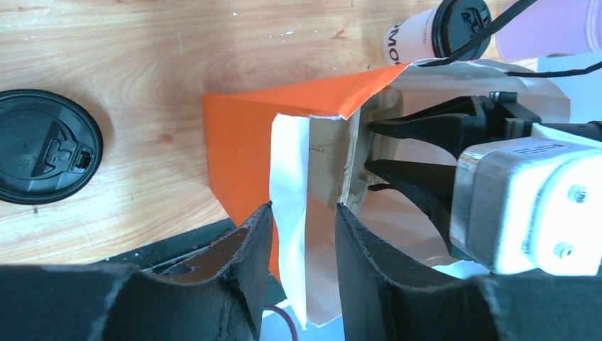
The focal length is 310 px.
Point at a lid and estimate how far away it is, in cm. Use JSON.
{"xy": [51, 138], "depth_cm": 25.8}
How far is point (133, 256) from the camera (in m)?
0.356
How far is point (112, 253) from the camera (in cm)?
34.0
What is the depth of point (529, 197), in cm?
9.2
